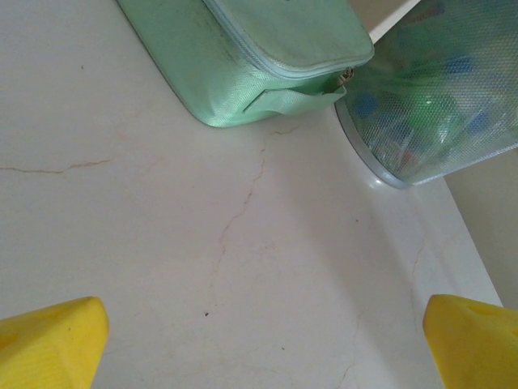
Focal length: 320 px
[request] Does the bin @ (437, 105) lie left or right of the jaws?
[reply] Looks like right.
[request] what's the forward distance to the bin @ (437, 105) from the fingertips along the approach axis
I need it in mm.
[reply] Still 304 millimeters.
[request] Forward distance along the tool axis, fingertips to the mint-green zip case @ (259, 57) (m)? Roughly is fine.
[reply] Estimated 0.18 meters.
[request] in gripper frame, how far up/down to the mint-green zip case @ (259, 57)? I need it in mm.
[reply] Go 62 millimeters up.
